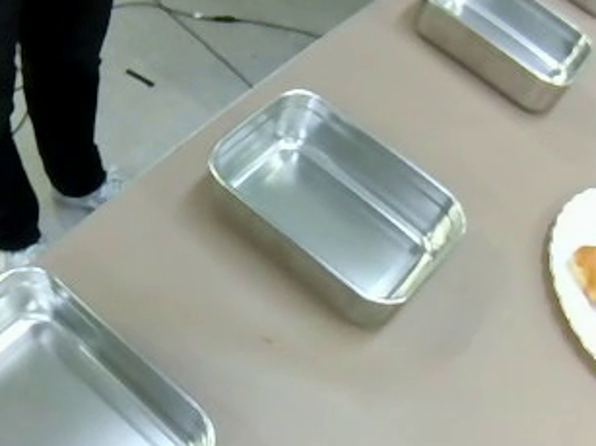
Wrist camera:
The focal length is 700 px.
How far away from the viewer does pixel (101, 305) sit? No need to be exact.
Maybe 0.50 m.
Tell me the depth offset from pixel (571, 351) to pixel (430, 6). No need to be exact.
By about 0.14 m.
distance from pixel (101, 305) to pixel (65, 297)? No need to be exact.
It comes to 0.05 m.
